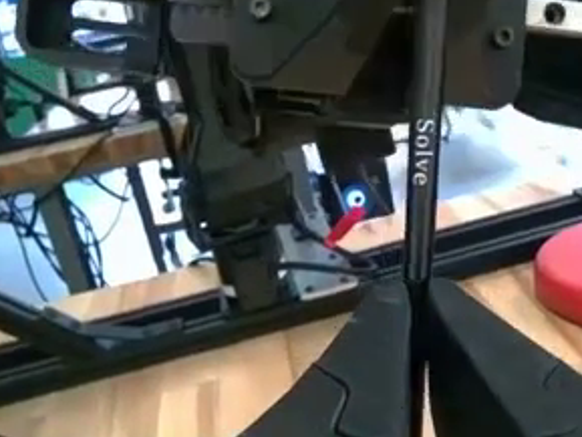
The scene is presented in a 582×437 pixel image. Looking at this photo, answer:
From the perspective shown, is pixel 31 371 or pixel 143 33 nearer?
pixel 143 33

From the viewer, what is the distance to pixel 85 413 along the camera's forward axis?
1.657 ft

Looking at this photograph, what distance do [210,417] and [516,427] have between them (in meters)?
0.426

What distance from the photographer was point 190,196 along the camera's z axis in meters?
0.496

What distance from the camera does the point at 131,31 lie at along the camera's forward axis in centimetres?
17.6

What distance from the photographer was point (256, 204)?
1.691 ft

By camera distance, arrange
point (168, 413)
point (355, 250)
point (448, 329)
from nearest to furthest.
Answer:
point (448, 329)
point (168, 413)
point (355, 250)

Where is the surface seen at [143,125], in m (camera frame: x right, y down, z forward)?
(-0.329, -0.212, 1.533)

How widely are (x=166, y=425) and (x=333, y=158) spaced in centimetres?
26.4

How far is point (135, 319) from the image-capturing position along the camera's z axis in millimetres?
588

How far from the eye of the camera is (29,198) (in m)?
1.645

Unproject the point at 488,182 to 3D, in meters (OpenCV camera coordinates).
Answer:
(0.941, -0.173, 3.034)

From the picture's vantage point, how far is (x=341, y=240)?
2.094ft

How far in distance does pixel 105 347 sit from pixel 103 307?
119 millimetres

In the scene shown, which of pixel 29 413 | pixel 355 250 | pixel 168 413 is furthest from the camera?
pixel 355 250

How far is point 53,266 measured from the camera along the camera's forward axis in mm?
1675

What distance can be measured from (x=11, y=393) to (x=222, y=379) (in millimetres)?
173

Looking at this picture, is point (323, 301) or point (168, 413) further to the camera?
point (323, 301)

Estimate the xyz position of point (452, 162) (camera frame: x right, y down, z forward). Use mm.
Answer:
(859, -300, 3407)

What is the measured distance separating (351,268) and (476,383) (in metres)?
0.504

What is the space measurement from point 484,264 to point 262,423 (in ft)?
1.706

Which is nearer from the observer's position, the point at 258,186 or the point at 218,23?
the point at 218,23

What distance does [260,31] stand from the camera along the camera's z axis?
0.150m
